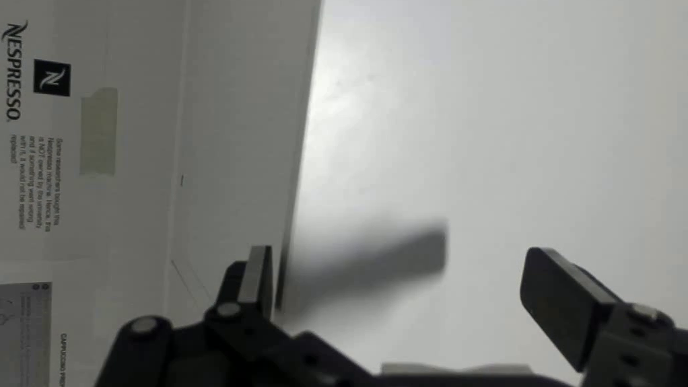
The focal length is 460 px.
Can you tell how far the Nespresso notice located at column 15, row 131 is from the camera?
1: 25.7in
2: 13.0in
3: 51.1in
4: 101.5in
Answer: 2
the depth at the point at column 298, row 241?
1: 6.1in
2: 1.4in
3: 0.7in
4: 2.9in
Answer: 1
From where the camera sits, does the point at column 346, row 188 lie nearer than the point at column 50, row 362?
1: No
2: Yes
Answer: 2
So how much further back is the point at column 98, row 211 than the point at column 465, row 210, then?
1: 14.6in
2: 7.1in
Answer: 2
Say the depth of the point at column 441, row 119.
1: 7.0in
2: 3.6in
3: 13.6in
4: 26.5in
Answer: 1
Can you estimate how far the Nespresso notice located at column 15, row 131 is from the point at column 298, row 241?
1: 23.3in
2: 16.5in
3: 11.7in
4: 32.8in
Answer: 3
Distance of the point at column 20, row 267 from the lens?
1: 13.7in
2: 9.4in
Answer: 1
